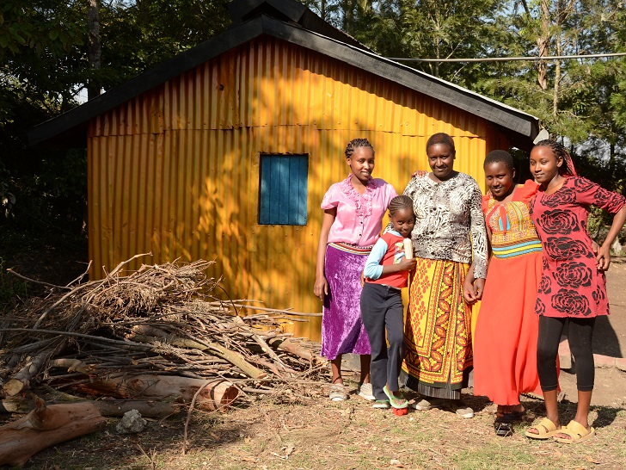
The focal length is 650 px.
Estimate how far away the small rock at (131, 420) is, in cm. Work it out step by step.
Edge pixels: (116, 425), (145, 425)
True size ≈ 20.1 cm
Size in pixels = 145 - 116 = 29 px
Distance from the camera = focal length × true size / size in pixels = 650 × 20.1 / 29 = 450.5 cm
